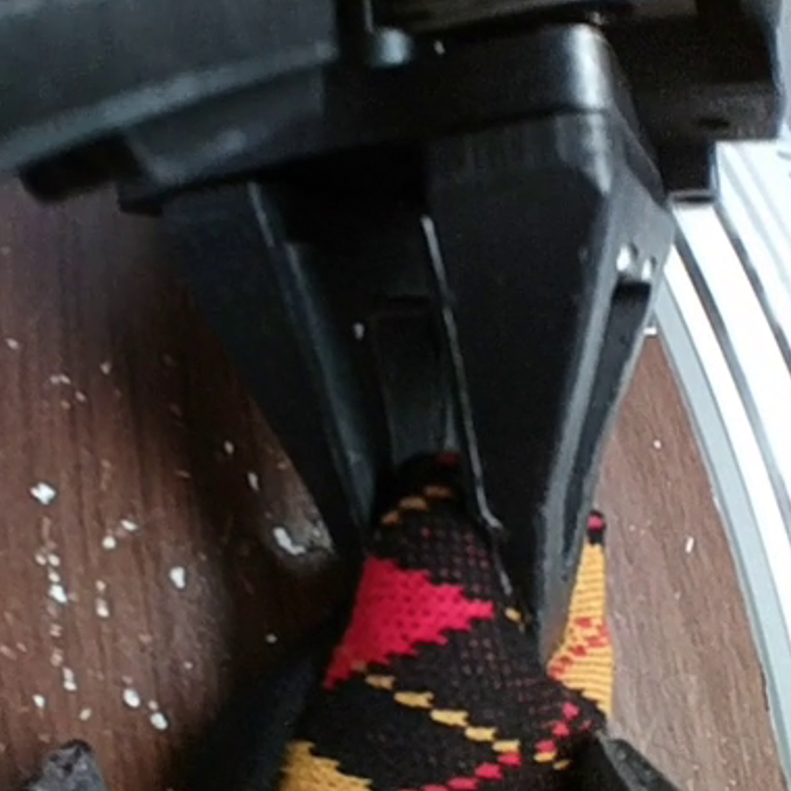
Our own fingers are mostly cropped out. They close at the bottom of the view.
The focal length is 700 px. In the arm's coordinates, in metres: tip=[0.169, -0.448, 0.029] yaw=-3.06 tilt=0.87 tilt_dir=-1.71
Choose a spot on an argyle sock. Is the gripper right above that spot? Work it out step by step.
Argyle sock: at (437, 738)
Going straight down, the gripper lands at: (345, 781)
Offset right in the image ≈ 0.007 m
Offset up in the image ≈ 0.007 m
Image right, in the arm's axes = (cos(yaw), sin(yaw)) = (cos(-3.06), sin(-3.06)) = (-0.997, -0.082)
Image up, in the arm's axes = (-sin(yaw), cos(yaw)) = (0.082, -0.997)
Move = offset right × image right + offset up × image up = 0.007 × (-0.997, -0.082) + 0.007 × (0.082, -0.997) = (-0.006, -0.008) m
Goal = tip + move = (0.169, -0.448) + (-0.006, -0.008) = (0.163, -0.456) m
Distance to move = √((-0.006)² + (-0.008)²) = 0.010 m
Lined up (within 0.02 m)? 0.010 < 0.02, so yes
